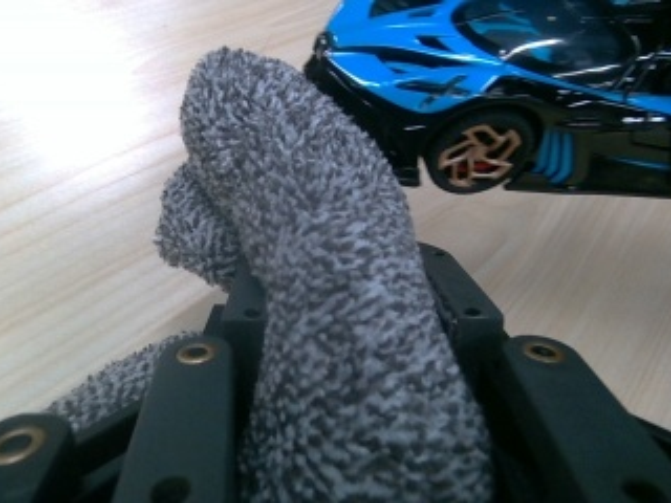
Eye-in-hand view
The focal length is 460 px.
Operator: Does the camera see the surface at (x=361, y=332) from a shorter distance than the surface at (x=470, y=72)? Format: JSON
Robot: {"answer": true}
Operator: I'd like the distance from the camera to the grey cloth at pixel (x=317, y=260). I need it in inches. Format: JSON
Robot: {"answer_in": 2.8}
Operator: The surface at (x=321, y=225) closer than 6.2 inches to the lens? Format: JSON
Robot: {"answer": true}
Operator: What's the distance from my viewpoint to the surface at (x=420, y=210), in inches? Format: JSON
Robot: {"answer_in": 8.3}
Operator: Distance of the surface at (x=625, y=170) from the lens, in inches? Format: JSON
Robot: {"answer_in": 4.1}
